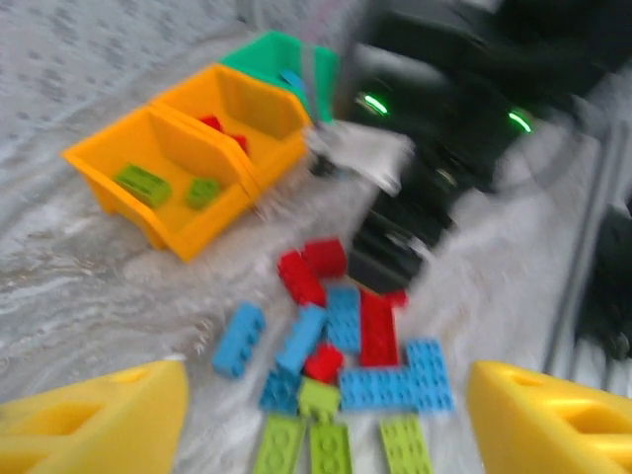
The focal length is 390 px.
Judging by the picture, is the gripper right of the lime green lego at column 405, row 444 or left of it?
left
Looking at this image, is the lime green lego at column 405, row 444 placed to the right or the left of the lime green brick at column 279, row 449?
right
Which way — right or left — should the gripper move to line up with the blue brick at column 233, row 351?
left
